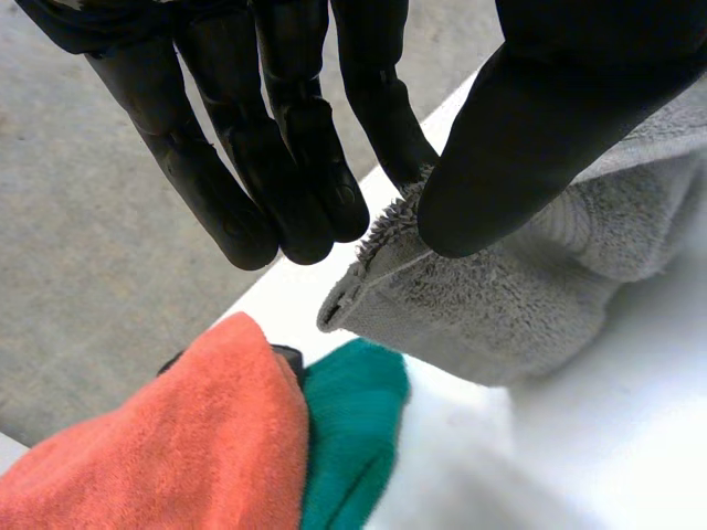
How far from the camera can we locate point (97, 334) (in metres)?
0.655

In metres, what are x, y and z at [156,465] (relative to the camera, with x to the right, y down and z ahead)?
(-0.124, 0.124, 0.270)

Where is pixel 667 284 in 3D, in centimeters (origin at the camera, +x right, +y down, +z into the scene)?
(20.5, 1.0, 28.1)

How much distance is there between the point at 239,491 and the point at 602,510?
20.4 cm

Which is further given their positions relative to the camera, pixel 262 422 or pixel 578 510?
pixel 262 422

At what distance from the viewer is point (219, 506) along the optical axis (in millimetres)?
265

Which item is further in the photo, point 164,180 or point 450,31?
point 450,31

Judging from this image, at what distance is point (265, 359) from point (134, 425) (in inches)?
3.70

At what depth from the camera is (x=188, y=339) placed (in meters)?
0.719

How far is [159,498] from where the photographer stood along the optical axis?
25.8 cm

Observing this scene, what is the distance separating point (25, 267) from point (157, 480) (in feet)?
1.617

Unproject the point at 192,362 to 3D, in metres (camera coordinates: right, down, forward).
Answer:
(-0.118, 0.069, 0.316)

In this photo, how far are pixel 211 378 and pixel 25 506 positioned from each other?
0.122 metres

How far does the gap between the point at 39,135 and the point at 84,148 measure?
0.174ft

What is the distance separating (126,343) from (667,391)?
0.691 meters

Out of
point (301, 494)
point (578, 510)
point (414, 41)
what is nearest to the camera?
point (578, 510)

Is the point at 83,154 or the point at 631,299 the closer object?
the point at 631,299

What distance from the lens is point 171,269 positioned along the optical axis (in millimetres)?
689

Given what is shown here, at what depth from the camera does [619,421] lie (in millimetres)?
240

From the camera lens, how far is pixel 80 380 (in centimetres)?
65.5

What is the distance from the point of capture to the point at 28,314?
1.999ft

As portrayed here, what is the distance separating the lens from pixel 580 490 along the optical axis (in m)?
0.227

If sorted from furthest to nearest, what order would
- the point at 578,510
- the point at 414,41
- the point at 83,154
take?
the point at 414,41 > the point at 83,154 > the point at 578,510
